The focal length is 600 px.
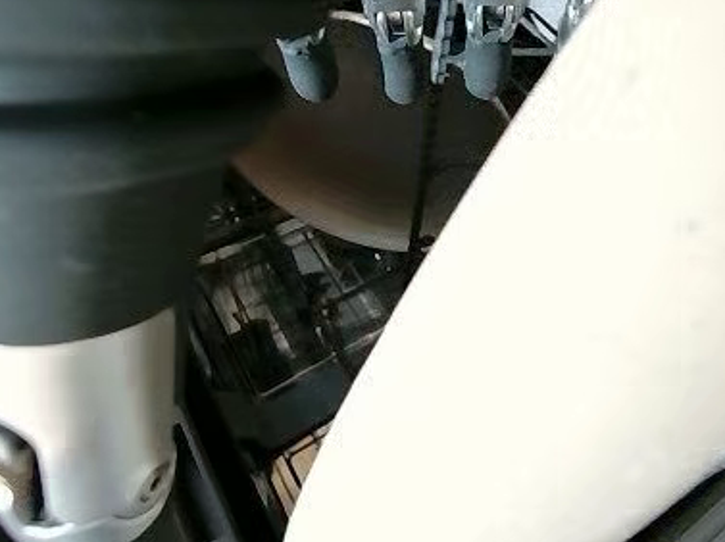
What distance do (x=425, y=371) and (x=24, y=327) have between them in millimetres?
42

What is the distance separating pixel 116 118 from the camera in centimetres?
5.1

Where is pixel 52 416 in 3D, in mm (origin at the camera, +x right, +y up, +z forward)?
(-35, -17, 73)

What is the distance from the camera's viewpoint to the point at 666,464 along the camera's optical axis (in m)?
0.08

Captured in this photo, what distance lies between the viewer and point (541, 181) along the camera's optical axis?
0.06 meters

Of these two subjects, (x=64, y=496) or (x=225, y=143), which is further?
(x=64, y=496)

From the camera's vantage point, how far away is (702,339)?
0.212ft

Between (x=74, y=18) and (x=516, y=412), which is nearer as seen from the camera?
(x=74, y=18)

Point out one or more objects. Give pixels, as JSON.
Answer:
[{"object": "plate", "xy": [724, 214]}]

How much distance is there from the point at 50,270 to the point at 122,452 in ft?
0.11

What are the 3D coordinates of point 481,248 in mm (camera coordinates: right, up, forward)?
(12, 2, 62)

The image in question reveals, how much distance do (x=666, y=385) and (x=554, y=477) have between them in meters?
0.02

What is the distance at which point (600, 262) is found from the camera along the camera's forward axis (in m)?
0.06

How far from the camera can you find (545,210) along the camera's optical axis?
0.06m

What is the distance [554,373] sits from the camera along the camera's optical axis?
0.223 feet

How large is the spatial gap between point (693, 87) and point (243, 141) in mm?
44

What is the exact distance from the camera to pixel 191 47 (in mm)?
52
